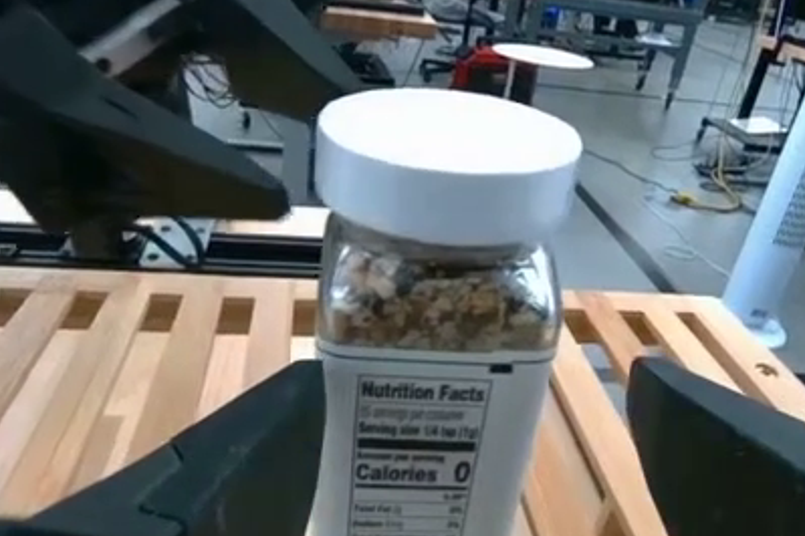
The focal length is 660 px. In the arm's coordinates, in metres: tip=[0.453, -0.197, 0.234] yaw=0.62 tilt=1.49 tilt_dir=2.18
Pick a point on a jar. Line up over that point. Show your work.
Jar: pixel (444, 164)
Going straight down, the gripper lands at: (479, 399)
Gap right in the picture: about -0.011 m
Gap up in the picture: about 0.002 m
Picture right, in the arm's axes = (cos(yaw), sin(yaw)) = (cos(0.62), sin(0.62)) = (0.814, 0.581)
Picture up, in the arm's axes = (-sin(yaw), cos(yaw)) = (-0.581, 0.814)
Move = gap right * picture right + gap up * picture up = -0.011 * (0.814, 0.581) + 0.002 * (-0.581, 0.814) = (-0.010, -0.005) m
Target = tip + move = (0.453, -0.197) + (-0.010, -0.005) = (0.443, -0.202) m
Distance to move = sqrt((-0.010)^2 + (-0.005)^2) = 0.011 m
Lined up already (within 0.02 m)? 0.011 < 0.02, so yes
